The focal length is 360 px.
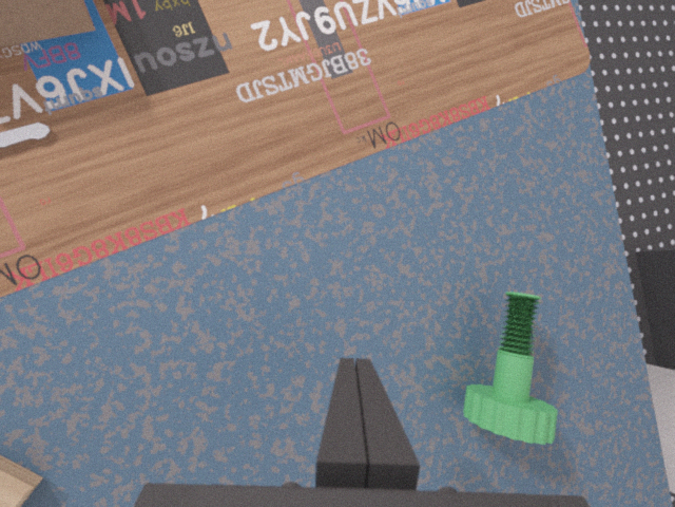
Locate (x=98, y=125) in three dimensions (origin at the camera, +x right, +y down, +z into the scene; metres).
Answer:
(-0.121, -0.065, 0.183)

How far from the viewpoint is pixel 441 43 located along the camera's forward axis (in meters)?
0.24

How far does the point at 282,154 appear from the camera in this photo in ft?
0.68

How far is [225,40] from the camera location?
0.662 feet

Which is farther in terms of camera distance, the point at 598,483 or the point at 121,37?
the point at 598,483

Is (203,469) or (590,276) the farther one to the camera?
(590,276)

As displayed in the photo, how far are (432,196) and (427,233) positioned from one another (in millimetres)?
24

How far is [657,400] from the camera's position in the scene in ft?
3.35

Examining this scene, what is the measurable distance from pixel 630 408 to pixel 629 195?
1375mm

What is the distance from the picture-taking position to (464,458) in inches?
9.01

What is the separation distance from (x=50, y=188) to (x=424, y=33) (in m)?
0.23

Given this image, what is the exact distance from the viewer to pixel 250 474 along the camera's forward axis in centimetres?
19.5

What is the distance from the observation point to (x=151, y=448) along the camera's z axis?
18.3 centimetres

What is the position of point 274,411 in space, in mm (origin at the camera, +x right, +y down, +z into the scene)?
(-35, 87, 200)

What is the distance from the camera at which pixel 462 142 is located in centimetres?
24.0

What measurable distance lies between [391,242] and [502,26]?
17.4cm

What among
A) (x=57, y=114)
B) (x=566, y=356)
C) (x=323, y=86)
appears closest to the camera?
(x=57, y=114)

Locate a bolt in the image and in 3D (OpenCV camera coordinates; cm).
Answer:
[513, 382], at (9.9, 7.3, 20.4)
